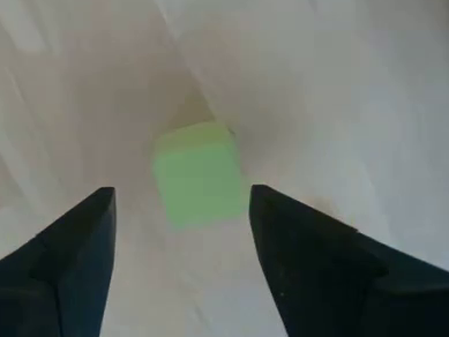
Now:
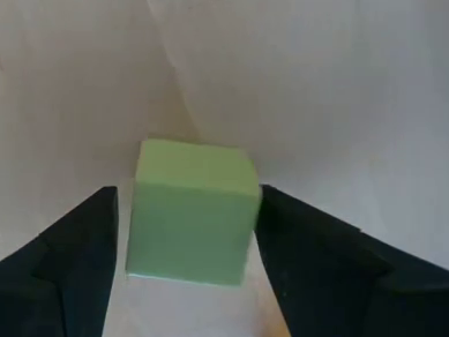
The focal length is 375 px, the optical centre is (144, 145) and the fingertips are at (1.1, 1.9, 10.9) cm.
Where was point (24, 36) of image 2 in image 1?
[84, 57]
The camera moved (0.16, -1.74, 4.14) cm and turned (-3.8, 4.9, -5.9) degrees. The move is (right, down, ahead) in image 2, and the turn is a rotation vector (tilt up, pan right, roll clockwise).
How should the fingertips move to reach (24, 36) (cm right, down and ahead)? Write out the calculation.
In image 1: (84, 57)
Lens distortion: small
Without the rotation = (84, 57) rotated by (3.8, -4.9, 5.9) degrees = (60, 21)
Disparity in x = 60 - 24 = 36 px
Pixels from centre = 60 - 144 = -84 px
Depth = (focal length * move right - pixels from centre * move ahead) / disparity = (375 * 0.16 - (-84) * 4.14) / 36 = (60 - (-347.76)) / 36 = 407.76 / 36 = 11.3 cm
Right of the camera = (x - centre x) * depth / focal length = (24 - 144) * 11.3 / 375 = -3.6 cm
Down from the camera = (y - centre y) * depth / focal length = (36 - 145) * 11.3 / 375 = -3.3 cm
Offset = (right, down, depth) - fingertips = (-3.6, -3.3, 11.3) - (1.1, 1.9, 10.9) = (-4.7, -5.2, 0.4) cm
Between the fingers? no
